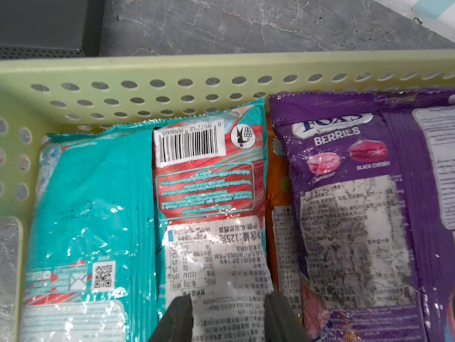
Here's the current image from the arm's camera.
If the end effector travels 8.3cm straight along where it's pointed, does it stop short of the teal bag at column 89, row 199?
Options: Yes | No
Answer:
No
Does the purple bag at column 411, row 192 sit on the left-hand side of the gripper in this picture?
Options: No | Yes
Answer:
No
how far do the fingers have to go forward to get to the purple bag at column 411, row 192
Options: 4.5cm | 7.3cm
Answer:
4.5cm
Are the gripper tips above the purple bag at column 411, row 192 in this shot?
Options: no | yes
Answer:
no
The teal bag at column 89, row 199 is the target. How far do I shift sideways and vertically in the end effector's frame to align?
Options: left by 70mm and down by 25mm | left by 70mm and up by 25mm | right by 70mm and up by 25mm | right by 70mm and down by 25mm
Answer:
left by 70mm and up by 25mm
